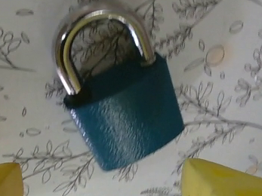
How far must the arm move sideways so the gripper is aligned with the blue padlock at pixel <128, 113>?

right: 0.9 cm

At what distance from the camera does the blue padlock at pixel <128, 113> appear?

9.7 cm

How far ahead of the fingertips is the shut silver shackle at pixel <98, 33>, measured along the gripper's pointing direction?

2.5 cm

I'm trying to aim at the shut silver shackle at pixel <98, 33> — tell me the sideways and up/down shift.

left: 0.1 cm / up: 3.9 cm

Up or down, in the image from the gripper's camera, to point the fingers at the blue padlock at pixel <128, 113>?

up

